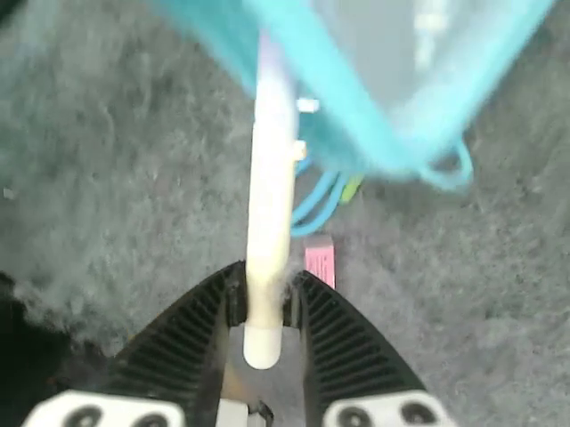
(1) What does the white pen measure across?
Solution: 1.2 centimetres
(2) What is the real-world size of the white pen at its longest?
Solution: 9.7 centimetres
